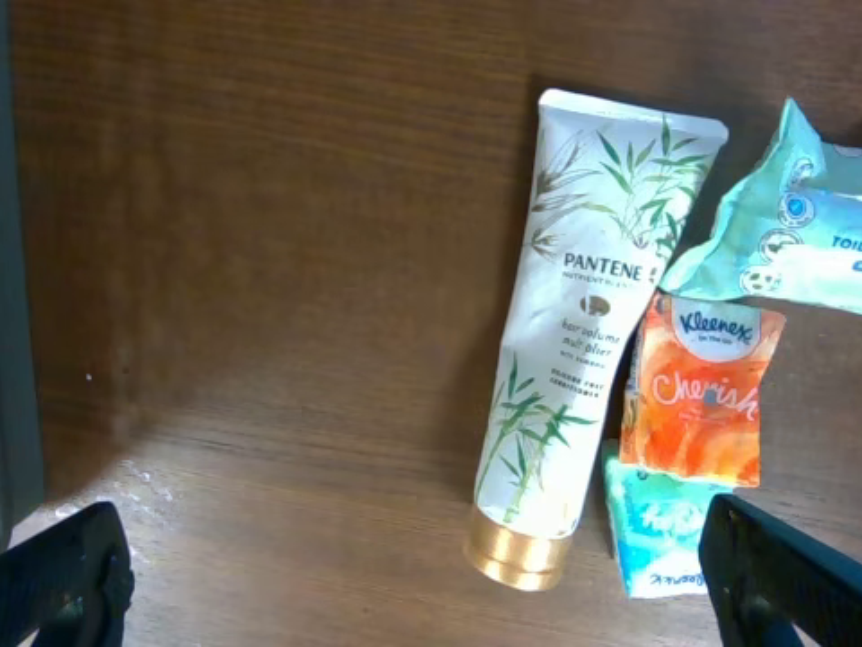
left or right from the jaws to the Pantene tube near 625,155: right
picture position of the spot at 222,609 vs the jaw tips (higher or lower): lower
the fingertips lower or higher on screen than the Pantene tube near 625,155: lower
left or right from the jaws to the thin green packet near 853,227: right
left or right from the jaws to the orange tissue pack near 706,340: right
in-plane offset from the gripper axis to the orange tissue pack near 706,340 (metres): right by 0.12, then down by 0.04
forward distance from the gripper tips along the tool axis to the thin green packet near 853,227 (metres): 0.13
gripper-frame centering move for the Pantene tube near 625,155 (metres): right by 0.08, then up by 0.03
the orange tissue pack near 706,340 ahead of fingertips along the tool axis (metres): 0.14
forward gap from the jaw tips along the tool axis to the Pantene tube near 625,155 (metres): 0.17
